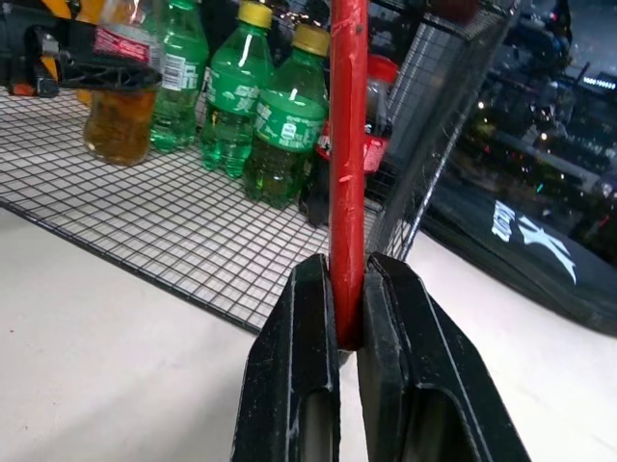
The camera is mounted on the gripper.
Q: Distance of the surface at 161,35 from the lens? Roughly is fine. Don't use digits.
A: Thirty-two centimetres.
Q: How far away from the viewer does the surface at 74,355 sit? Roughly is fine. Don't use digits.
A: Seventeen centimetres.
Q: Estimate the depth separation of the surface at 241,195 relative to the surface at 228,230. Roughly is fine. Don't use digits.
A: Six centimetres.
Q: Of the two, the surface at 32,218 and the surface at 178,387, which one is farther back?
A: The surface at 32,218.
